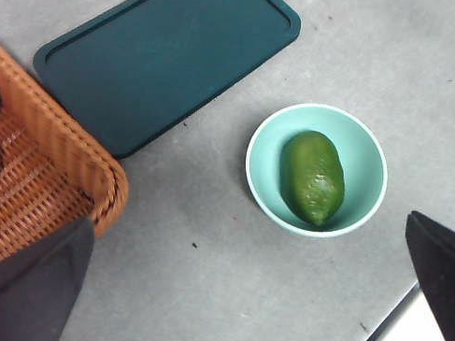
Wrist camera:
Is the teal bowl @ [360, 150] right of the gripper or left of it?
From what I can see, right.

what is distance of the wicker basket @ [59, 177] to the camera
It's 39.4 cm away.

Along the tool's pointing axis, how far past the tip is the teal bowl?
Estimated 24.9 cm.

I need to center on the wicker basket. Shift left or right?
Going by the photo, left.

